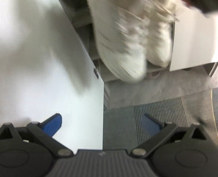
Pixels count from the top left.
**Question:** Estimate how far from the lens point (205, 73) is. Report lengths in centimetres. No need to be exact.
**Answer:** Somewhere near 73 centimetres.

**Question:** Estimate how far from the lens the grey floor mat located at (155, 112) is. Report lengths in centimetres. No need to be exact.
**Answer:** Depth: 73 centimetres.

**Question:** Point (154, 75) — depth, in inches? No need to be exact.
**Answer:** Approximately 33 inches.

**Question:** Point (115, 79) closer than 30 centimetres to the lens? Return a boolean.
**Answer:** false

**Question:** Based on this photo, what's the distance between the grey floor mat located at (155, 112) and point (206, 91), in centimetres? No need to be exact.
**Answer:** They're about 40 centimetres apart.

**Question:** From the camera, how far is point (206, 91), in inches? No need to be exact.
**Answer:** It's 26 inches away.

